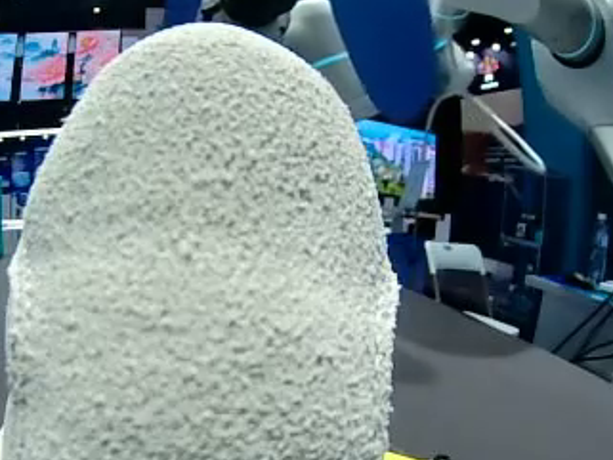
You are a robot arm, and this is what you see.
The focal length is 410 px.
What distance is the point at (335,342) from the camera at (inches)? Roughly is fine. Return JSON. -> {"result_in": 2}
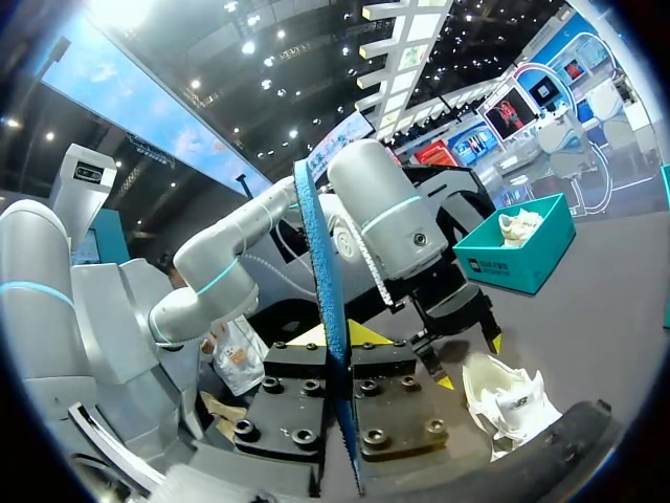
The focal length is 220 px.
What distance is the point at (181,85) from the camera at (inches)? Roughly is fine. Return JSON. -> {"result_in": 123}
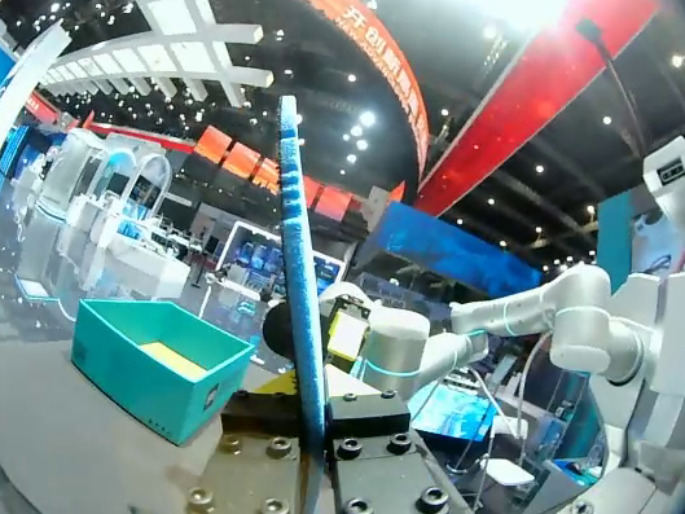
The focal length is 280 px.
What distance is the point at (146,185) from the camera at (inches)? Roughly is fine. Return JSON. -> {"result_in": 201}
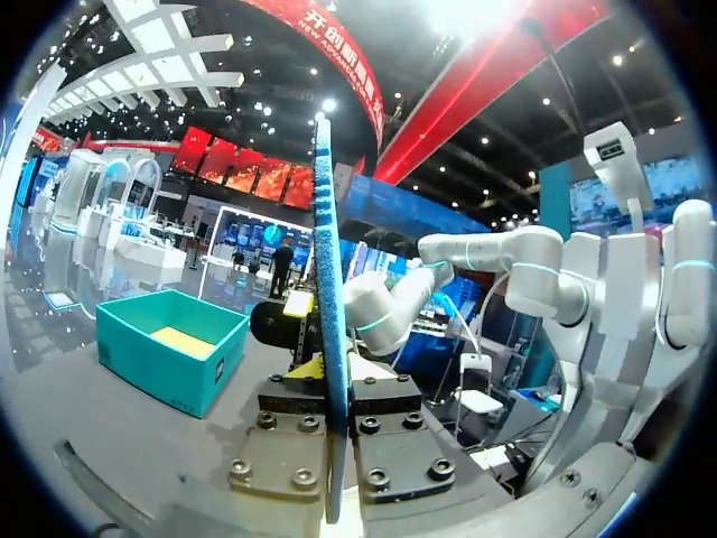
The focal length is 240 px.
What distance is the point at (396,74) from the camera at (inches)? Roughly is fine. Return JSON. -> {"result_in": 135}
